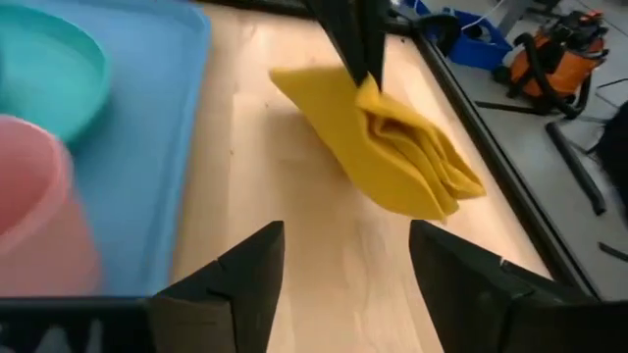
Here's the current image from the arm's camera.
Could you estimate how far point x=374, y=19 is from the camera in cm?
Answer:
16.6
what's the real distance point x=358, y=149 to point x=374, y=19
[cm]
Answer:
8.1
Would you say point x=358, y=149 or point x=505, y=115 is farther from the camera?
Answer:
point x=505, y=115
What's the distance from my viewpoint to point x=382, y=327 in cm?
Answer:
23.4
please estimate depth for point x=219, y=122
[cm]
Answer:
32.8
